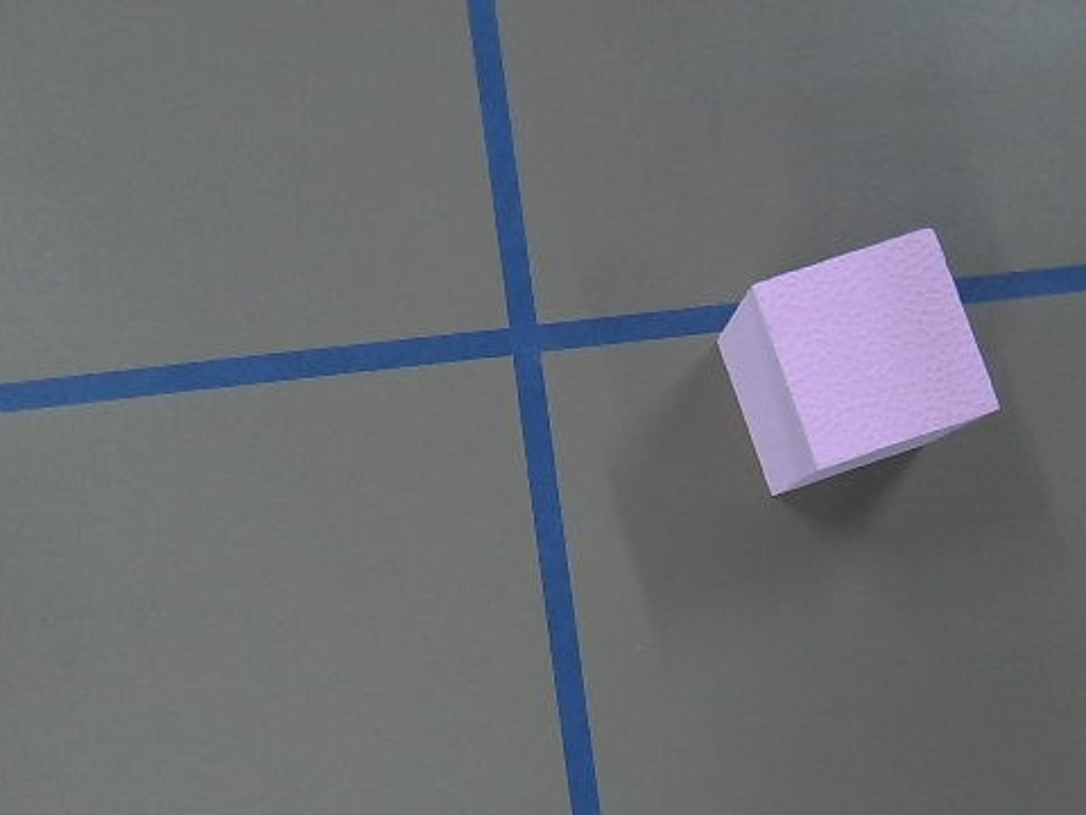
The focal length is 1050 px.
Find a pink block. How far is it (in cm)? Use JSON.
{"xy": [854, 361], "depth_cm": 31.3}
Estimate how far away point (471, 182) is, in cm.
37.2
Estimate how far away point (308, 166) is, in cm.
36.9
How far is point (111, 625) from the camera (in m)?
0.356
